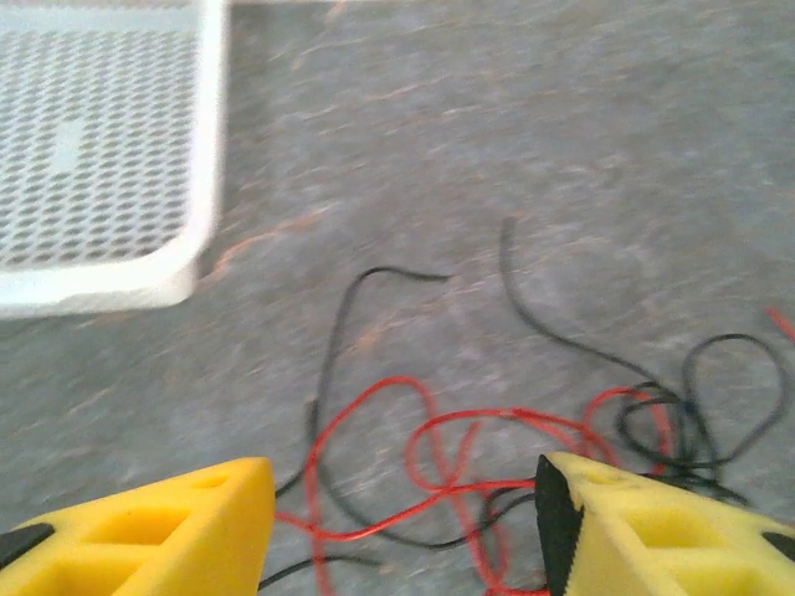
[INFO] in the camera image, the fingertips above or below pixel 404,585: Above
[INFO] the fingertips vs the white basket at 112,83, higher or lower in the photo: Lower
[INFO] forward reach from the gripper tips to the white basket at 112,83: 13.8 in
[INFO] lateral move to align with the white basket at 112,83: Left: 9.0 in
